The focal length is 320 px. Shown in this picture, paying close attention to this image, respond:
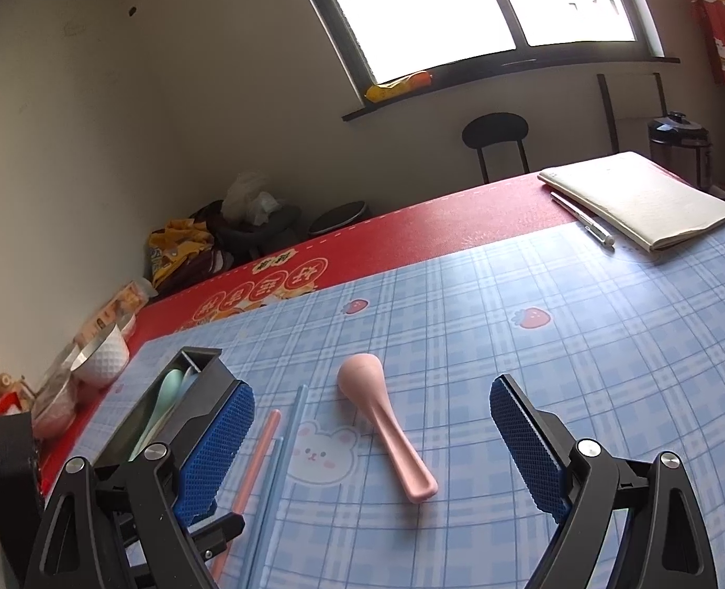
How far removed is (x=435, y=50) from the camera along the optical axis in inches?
39.17

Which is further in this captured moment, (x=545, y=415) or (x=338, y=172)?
(x=338, y=172)

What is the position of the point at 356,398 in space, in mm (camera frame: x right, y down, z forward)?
(-4, 72, 217)

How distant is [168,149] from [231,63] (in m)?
0.476

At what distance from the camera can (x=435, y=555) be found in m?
0.118

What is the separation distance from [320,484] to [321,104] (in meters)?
1.230

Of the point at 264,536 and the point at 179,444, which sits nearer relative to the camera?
the point at 179,444

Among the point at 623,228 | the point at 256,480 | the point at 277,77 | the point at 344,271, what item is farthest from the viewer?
the point at 277,77

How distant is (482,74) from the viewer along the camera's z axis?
906 mm

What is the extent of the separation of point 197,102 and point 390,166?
0.904 metres

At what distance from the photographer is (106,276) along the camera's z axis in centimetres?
82.7

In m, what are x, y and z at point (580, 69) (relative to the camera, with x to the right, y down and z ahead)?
(0.820, -0.859, 0.788)

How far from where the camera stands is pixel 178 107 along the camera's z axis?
3.636ft

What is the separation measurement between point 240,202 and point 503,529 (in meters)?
1.206

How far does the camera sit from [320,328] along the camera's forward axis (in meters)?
0.335

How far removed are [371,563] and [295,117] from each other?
131.1 cm

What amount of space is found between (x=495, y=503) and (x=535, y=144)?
1247mm

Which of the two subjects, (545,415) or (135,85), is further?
(135,85)

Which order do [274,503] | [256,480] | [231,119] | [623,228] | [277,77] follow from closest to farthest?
1. [274,503]
2. [256,480]
3. [623,228]
4. [277,77]
5. [231,119]

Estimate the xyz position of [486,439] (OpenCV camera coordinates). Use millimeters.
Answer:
(71, 83, 163)

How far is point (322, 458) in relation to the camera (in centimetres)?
19.8

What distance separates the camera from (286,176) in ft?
4.066

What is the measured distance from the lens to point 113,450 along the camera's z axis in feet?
0.781
